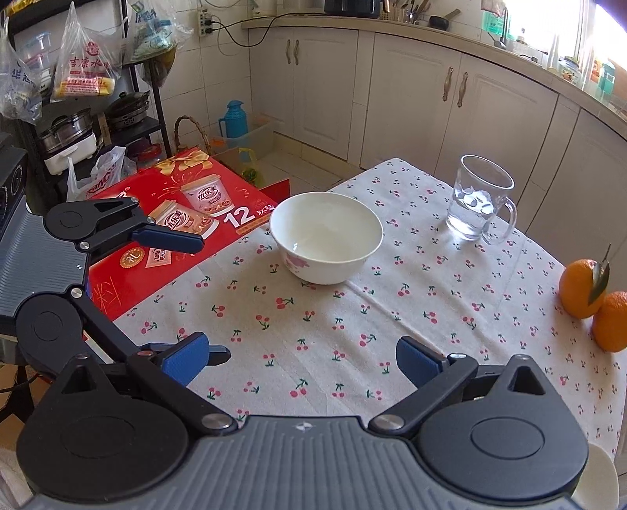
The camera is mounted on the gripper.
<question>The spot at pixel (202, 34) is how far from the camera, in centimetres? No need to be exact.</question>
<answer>roughly 110cm</answer>
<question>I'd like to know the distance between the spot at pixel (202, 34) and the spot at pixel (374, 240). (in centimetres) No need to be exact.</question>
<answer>roughly 158cm</answer>
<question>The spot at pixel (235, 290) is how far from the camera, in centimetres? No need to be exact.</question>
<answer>roughly 29cm</answer>
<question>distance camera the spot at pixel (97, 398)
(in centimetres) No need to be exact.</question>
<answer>roughly 5cm</answer>
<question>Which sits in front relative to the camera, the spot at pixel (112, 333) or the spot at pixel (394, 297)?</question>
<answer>the spot at pixel (112, 333)</answer>
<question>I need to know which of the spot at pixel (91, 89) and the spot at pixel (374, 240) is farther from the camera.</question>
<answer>the spot at pixel (91, 89)</answer>
